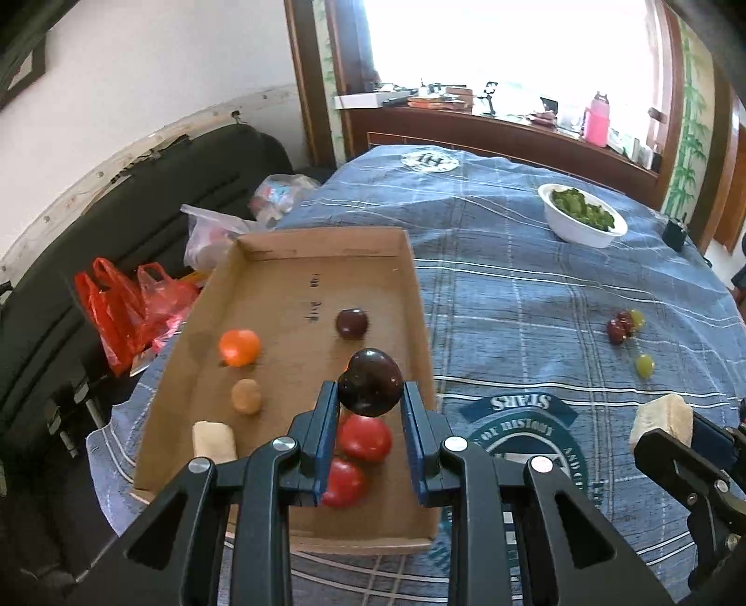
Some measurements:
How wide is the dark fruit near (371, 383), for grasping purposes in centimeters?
That'd be about 2.5cm.
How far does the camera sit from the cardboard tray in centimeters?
30.3cm.
